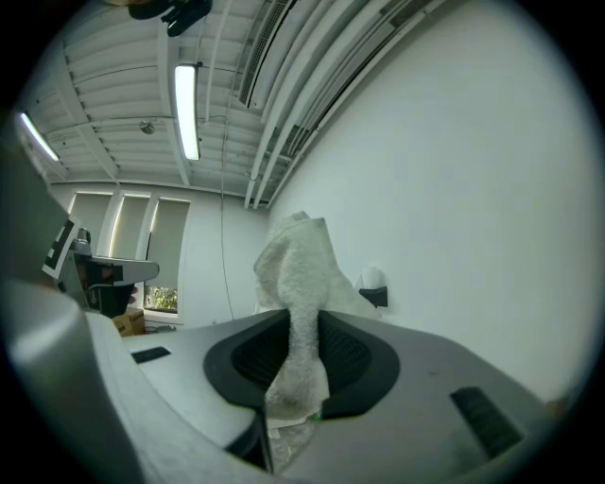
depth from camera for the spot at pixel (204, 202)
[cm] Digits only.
245
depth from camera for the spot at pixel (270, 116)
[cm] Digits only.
108
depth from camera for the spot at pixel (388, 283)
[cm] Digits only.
61
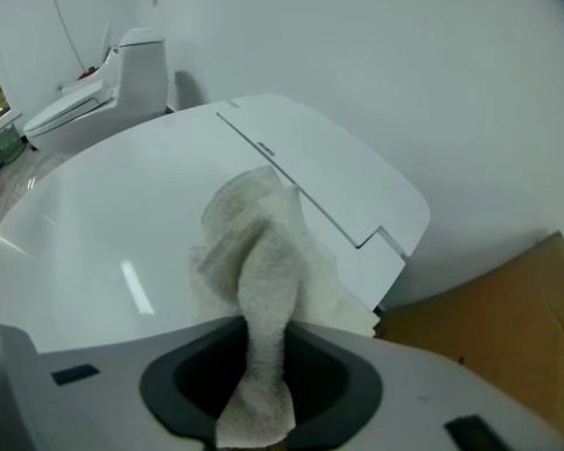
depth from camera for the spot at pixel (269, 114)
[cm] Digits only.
28
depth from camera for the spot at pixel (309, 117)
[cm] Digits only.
31
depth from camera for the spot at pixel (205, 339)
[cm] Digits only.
7
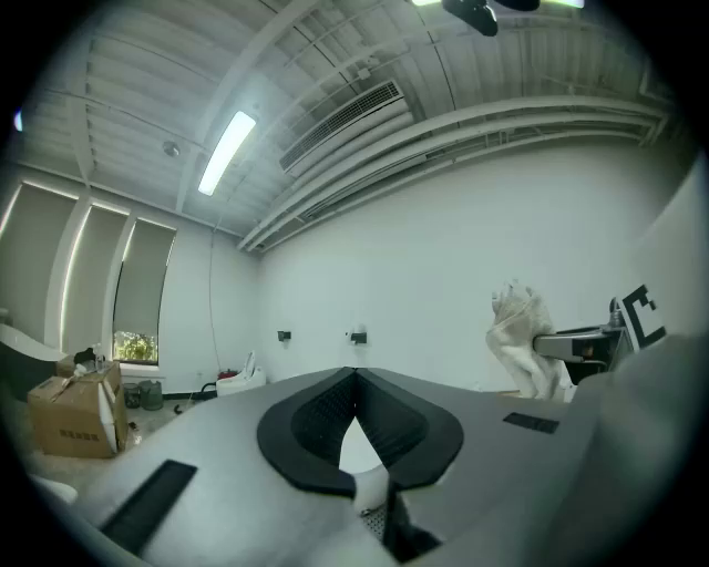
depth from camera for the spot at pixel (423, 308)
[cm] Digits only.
127
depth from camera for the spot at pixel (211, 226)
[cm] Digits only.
235
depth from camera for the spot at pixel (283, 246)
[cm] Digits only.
265
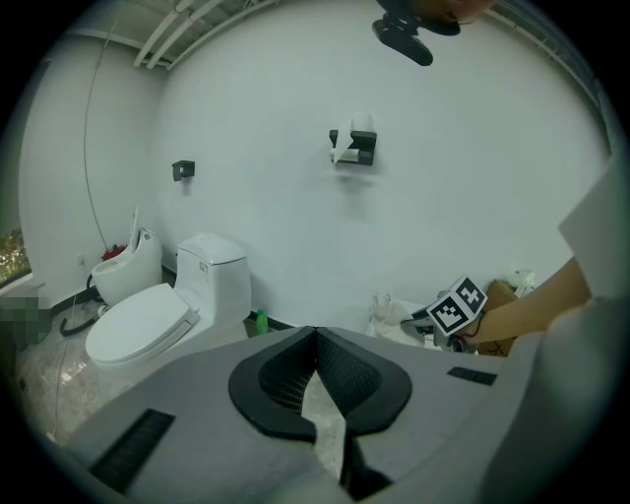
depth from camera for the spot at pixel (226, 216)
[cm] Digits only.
82
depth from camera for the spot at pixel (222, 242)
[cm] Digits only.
58
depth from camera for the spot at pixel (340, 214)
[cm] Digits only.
63
